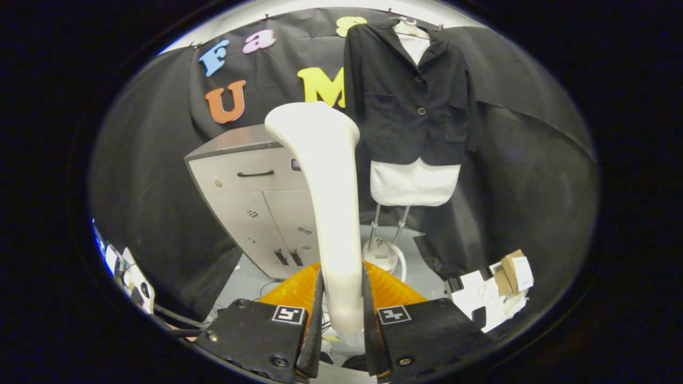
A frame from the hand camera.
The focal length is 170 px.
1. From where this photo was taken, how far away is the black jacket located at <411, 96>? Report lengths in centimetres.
approx. 39.5 cm
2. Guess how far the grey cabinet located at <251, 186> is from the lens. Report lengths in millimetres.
approx. 453 mm
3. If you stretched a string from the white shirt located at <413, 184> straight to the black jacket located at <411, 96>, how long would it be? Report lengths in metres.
approx. 0.330 m
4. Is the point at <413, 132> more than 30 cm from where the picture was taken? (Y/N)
Y
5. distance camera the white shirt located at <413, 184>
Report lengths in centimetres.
approx. 54.8 cm
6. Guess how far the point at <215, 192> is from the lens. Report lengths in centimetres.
approx. 45.2 cm
